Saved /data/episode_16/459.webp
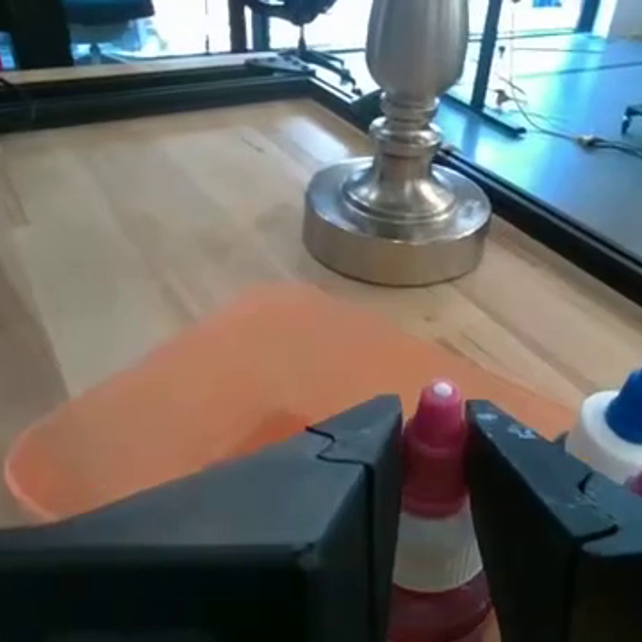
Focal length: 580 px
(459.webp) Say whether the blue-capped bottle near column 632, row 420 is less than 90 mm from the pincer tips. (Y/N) Y
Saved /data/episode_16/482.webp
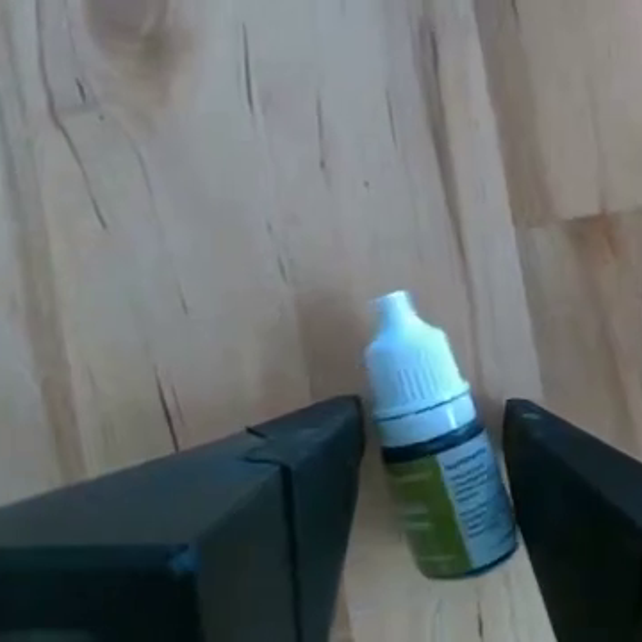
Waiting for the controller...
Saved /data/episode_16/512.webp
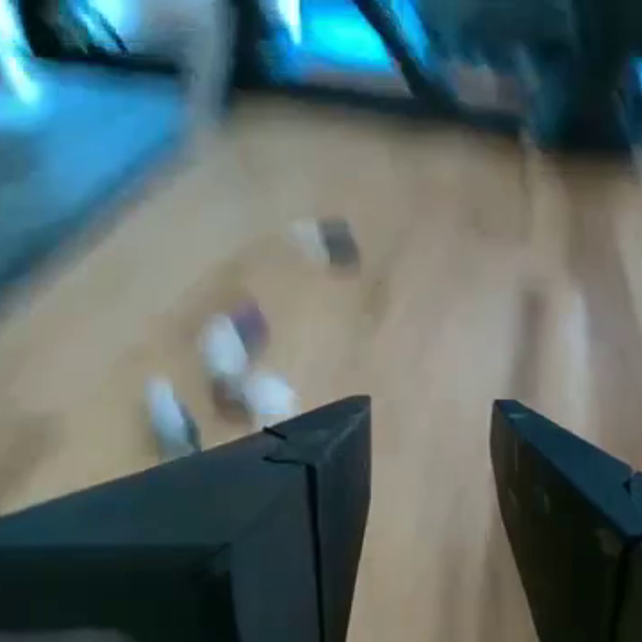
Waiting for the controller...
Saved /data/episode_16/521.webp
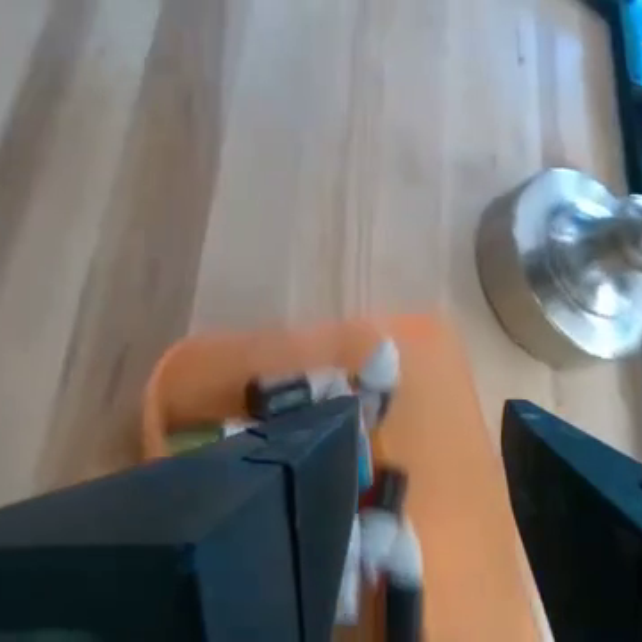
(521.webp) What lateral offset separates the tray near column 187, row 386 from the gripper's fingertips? left by 92 mm
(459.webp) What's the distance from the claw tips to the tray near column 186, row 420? ~183 mm
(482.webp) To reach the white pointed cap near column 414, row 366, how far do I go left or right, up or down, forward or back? left by 6 mm, then up by 19 mm, then back by 16 mm
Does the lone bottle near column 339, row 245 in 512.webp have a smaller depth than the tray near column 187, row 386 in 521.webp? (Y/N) N
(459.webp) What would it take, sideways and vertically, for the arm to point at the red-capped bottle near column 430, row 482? left by 3 mm, then down by 4 mm
